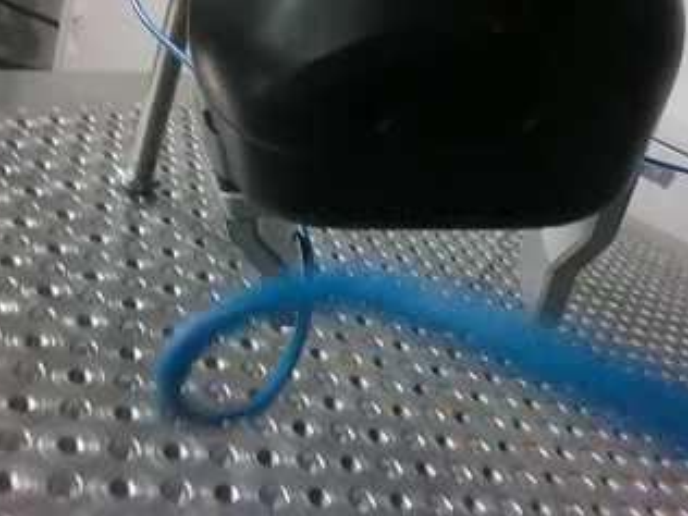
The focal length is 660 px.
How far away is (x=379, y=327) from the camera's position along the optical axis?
0.973ft

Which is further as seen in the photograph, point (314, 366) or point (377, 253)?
point (377, 253)

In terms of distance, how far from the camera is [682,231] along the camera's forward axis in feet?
3.446

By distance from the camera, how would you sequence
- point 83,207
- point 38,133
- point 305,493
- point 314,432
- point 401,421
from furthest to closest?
point 38,133 > point 83,207 > point 401,421 > point 314,432 > point 305,493

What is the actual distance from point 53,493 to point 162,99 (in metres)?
0.187

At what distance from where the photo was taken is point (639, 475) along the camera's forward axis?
0.887 ft

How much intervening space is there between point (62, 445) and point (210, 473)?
0.134 feet

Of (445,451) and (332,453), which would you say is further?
(445,451)

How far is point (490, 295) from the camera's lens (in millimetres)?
370

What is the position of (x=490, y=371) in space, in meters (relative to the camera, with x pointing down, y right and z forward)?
(0.052, 0.067, 0.298)

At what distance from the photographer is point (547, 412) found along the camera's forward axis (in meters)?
0.286

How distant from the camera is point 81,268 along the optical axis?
0.829ft

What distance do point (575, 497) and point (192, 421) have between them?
0.144 meters

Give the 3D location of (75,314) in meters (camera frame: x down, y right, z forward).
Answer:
(0.019, -0.092, 0.230)

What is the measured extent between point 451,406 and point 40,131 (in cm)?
24.2

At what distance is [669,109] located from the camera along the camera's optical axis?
1249 mm

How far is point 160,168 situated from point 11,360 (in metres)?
0.170

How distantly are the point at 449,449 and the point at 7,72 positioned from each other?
0.324m

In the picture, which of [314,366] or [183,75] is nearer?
[314,366]

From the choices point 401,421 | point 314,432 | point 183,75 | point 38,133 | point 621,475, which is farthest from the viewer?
point 183,75

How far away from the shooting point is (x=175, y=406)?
0.208m

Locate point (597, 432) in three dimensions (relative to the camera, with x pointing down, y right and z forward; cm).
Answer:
(7.7, 11.2, 28.8)

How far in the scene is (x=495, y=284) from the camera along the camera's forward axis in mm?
387
